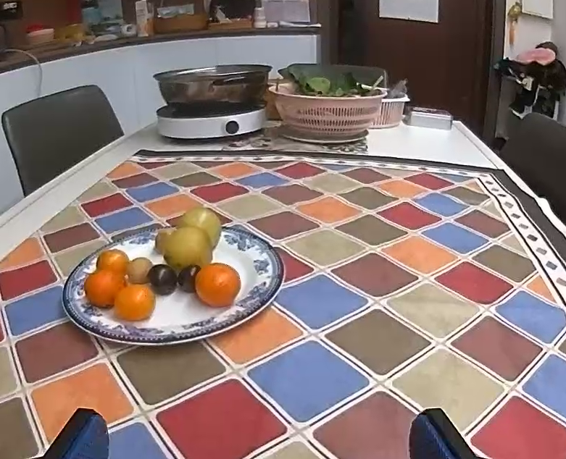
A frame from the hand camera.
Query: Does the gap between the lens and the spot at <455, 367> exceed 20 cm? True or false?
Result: true
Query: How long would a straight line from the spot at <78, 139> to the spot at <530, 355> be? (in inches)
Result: Straight line: 42.0 in.
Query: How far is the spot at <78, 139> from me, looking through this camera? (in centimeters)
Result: Roughly 103.5 cm.
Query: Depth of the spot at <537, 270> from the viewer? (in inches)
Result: About 18.2 in from the camera.
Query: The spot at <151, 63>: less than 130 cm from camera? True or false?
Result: false
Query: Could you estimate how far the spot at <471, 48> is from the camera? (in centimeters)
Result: That's 220.6 cm.
